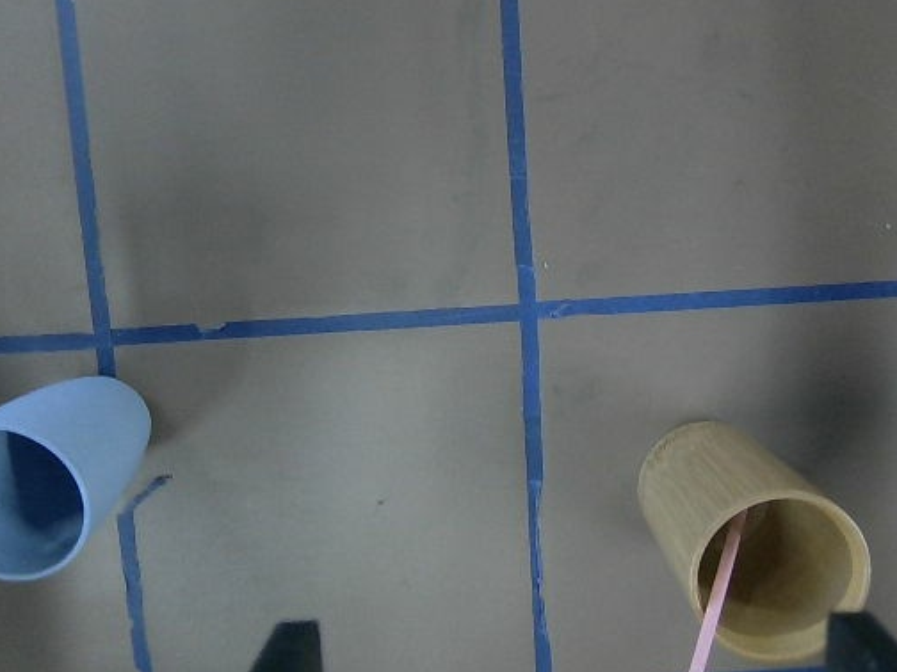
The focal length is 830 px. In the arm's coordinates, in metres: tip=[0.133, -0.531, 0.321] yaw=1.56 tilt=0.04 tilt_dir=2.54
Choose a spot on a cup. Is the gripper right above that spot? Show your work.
Cup: pixel (59, 450)
Going straight down, the gripper lands at: (518, 390)
Offset right in the picture ≈ -0.208 m
Offset up in the picture ≈ -0.006 m
Picture right, in the arm's axes = (cos(yaw), sin(yaw)) = (cos(1.56), sin(1.56)) = (0.011, 1.000)
Picture up, in the arm's axes = (-sin(yaw), cos(yaw)) = (-1.000, 0.011)
Move = offset right × picture right + offset up × picture up = -0.208 × (0.011, 1.000) + (-0.006) × (-1.000, 0.011) = (0.004, -0.208) m
New position = tip + move = (0.133, -0.531) + (0.004, -0.208) = (0.137, -0.739) m
Distance to move = √(0.004² + (-0.208)²) = 0.208 m
Lined up (within 0.02 m)? 0.208 ≥ 0.02, so no
